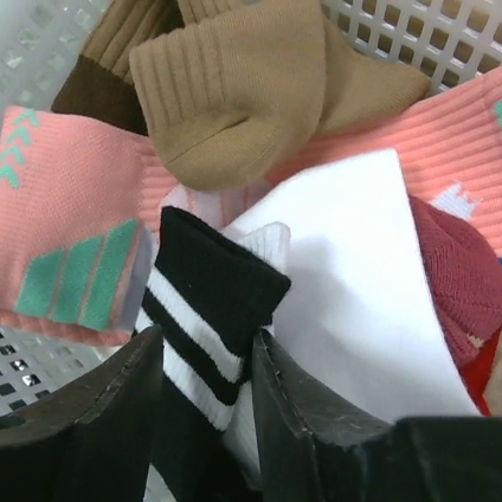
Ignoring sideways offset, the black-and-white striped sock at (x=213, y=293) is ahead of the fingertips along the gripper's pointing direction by 1.6 centimeters.
